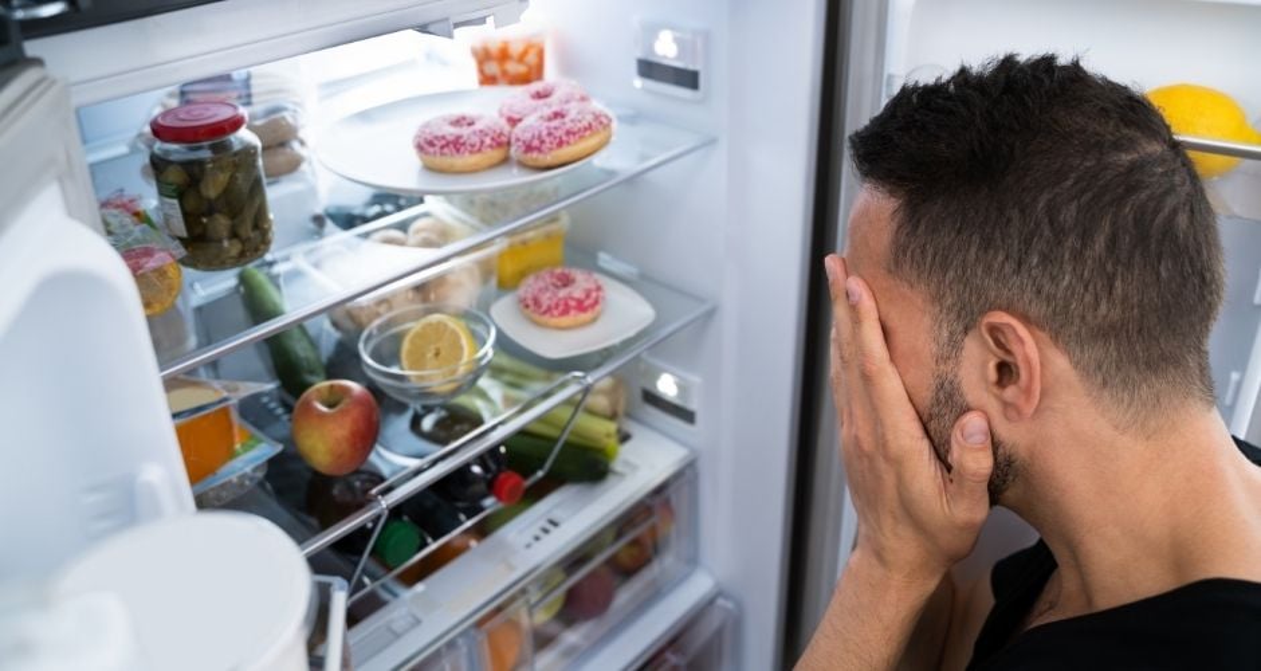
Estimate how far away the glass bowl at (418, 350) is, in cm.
138.7
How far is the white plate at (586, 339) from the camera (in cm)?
149.0
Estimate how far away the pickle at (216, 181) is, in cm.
108.5
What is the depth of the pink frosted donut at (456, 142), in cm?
126.7
